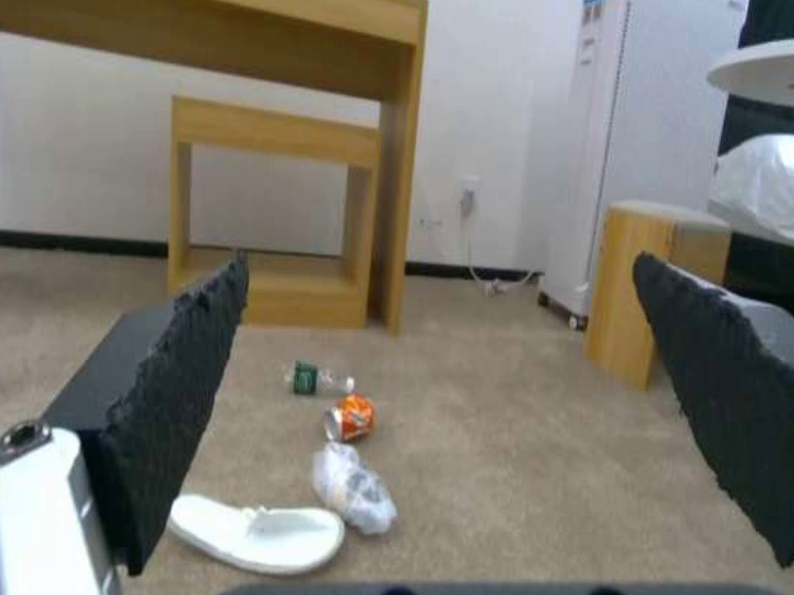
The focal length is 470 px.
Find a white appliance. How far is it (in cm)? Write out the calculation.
Pixel: (644, 121)
Opposite edges: (565, 136), (714, 167)
Size in the image = √((714 - 565)² + (167 - 136)²) = 152 px
True size ≈ 58.8 cm
Distance = focal length · true size / size in the image = 470 · 58.8 / 152 = 181.8 cm
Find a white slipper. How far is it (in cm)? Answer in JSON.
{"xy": [278, 540], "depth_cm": 68.2}
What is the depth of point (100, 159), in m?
1.761
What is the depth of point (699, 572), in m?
0.806
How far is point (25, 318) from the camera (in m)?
1.227
